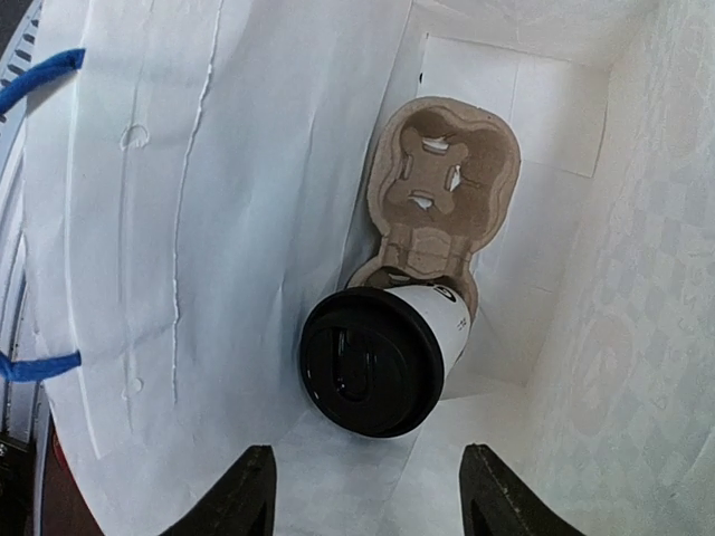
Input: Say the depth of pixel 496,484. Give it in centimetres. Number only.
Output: 7.1
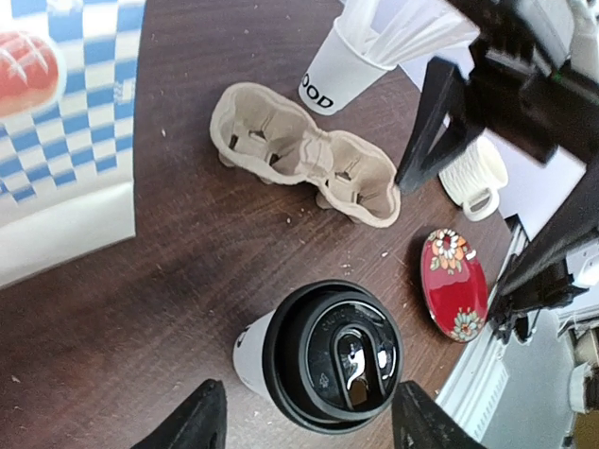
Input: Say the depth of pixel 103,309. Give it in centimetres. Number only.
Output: 20.4
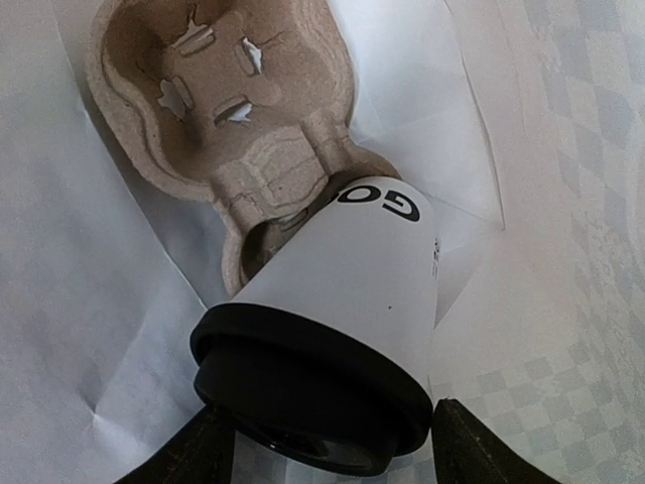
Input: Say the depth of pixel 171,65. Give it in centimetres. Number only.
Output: 14.3
